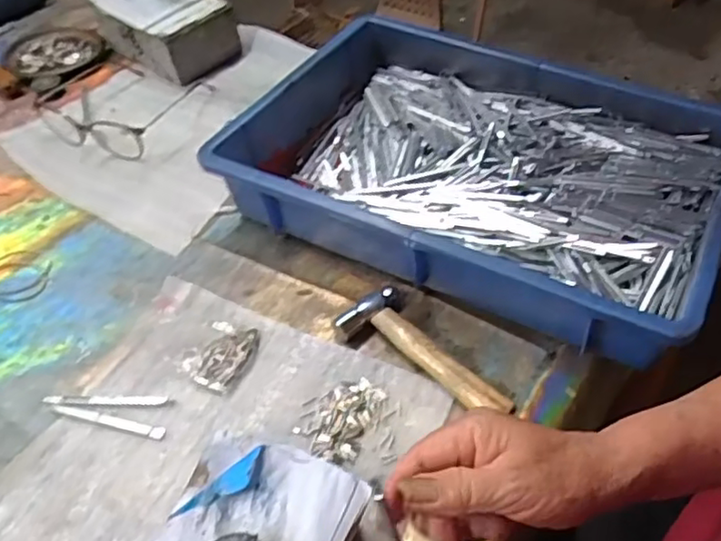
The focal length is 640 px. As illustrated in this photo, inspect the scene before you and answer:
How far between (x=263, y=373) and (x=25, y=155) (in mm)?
364

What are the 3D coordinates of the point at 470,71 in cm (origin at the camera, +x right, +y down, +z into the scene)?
(12.2, -21.2, 67.4)

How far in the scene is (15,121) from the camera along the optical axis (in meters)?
0.726

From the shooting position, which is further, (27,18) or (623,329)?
(27,18)

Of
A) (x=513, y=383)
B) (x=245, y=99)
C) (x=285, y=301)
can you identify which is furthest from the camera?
(x=245, y=99)

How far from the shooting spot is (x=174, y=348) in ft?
1.712

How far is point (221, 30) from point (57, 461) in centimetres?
50.8

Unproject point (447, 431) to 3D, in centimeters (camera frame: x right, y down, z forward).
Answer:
(4.6, 8.2, 32.0)

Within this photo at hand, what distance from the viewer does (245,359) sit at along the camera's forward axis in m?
0.512

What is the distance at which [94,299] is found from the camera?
57.5cm

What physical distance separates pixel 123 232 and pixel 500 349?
1.175ft

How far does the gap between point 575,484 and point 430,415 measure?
18.5cm

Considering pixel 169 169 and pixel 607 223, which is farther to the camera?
pixel 169 169

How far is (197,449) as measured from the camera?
18.54 inches

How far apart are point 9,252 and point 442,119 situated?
0.415 meters

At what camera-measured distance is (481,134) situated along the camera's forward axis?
61.8cm

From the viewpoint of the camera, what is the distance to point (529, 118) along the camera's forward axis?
617mm

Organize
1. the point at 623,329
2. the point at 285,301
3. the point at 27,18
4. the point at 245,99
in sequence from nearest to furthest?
the point at 623,329 < the point at 285,301 < the point at 245,99 < the point at 27,18

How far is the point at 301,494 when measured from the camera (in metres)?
0.396

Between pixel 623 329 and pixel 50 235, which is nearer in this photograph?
pixel 623 329

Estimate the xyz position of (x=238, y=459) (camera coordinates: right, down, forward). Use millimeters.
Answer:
(-72, 118, 409)

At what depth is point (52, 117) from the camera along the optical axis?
2.289 ft

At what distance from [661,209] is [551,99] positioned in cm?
17.6
